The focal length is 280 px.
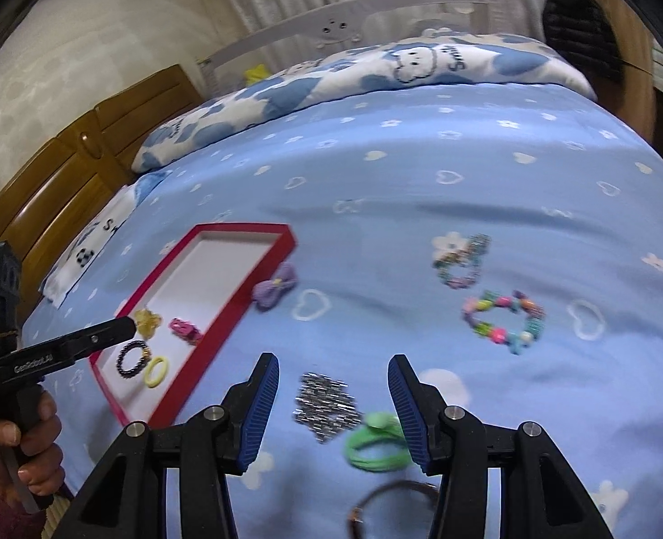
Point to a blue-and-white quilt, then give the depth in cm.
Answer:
(370, 73), 76.0 cm

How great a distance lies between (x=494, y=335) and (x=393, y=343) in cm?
7.9

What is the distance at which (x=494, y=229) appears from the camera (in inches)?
9.73

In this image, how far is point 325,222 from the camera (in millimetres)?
343

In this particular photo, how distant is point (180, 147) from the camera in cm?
105.8

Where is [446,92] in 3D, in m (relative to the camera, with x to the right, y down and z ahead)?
(0.327, -0.516, 0.630)

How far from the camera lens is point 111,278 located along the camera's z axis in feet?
1.669

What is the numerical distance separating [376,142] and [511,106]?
37.9 centimetres

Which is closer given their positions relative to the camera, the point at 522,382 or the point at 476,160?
the point at 522,382

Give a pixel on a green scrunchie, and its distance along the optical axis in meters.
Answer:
[377,441], 0.144 meters

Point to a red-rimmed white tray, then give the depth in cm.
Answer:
(252,289), 28.0 cm

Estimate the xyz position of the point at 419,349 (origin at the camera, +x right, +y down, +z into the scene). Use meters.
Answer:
(0.065, 0.058, 0.191)

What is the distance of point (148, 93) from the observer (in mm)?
1158

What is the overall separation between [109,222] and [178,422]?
0.952 meters

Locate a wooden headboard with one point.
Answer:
(54,181)

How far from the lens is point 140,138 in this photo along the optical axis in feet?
3.807

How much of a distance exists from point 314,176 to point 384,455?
41.3cm

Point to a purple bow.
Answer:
(275, 289)

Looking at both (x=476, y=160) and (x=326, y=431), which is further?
(x=476, y=160)

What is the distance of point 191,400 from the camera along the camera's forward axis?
21.4 cm

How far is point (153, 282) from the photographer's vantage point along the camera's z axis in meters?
0.368

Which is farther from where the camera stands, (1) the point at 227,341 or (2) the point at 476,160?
(2) the point at 476,160

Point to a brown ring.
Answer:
(393, 520)
